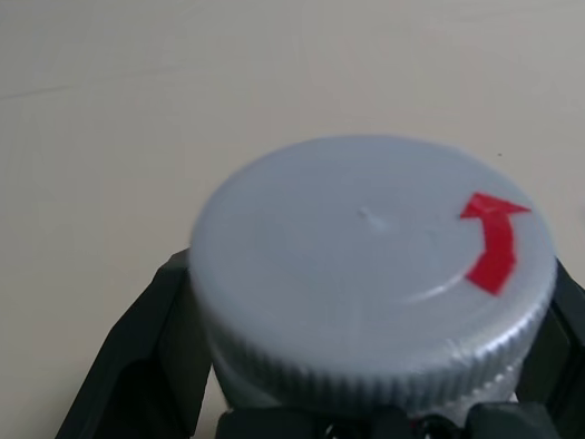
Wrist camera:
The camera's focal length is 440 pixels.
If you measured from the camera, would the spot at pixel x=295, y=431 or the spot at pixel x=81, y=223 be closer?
The spot at pixel x=295, y=431
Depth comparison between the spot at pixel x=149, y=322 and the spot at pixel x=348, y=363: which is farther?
The spot at pixel x=149, y=322
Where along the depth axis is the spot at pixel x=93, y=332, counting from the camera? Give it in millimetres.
Approximately 193 mm
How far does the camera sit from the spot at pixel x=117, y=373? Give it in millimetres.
Approximately 78 mm
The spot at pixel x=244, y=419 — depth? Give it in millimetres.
Approximately 64 mm
